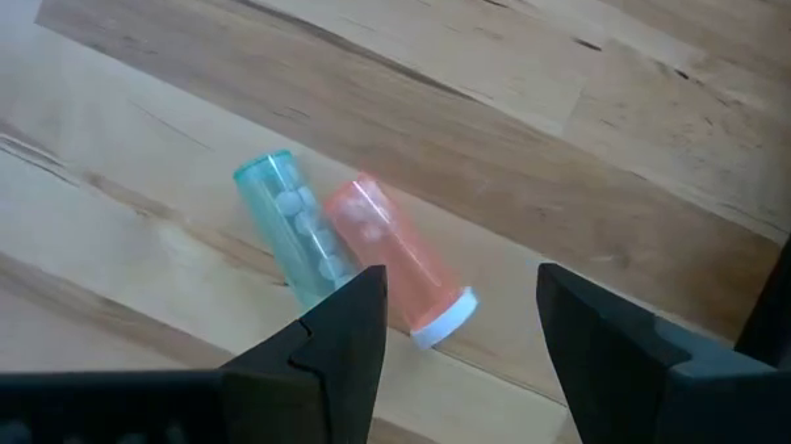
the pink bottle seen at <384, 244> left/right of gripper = Left.
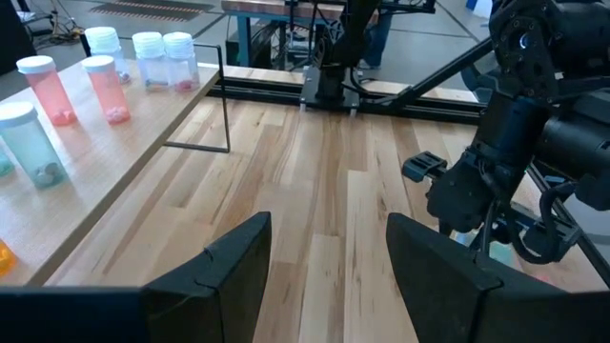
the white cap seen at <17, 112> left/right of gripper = Left.
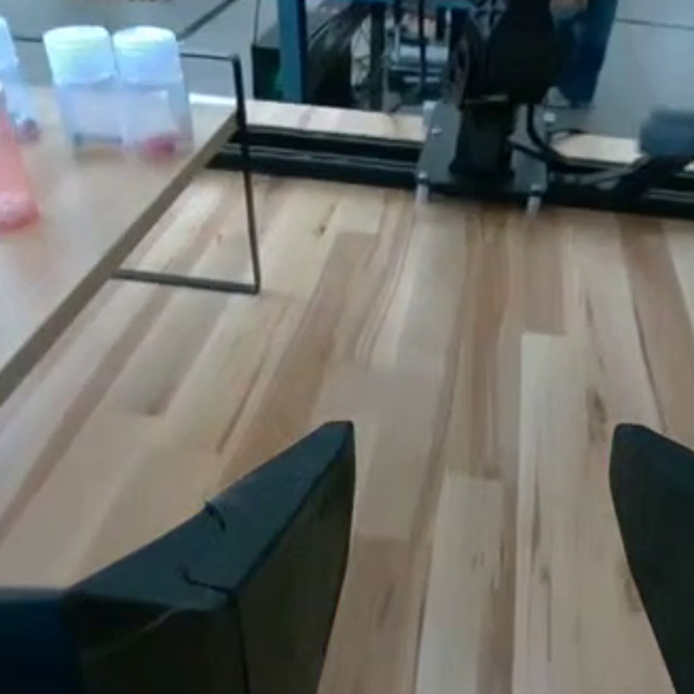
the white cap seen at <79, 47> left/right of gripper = Left.
